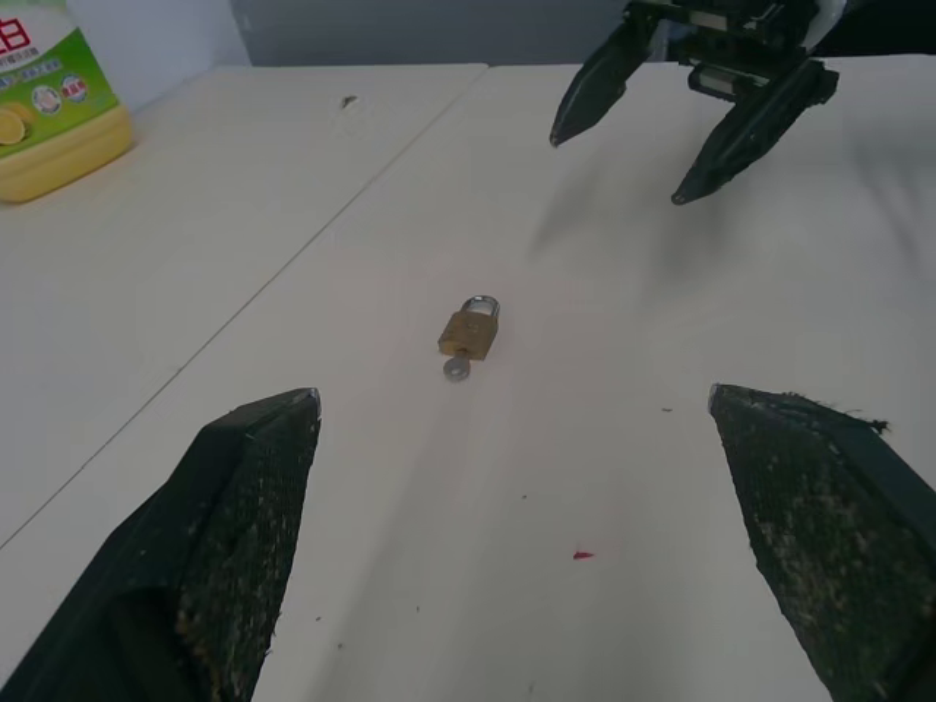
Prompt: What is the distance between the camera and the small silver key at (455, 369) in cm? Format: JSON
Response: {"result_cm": 27}

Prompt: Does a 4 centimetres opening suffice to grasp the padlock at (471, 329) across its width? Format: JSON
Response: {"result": true}

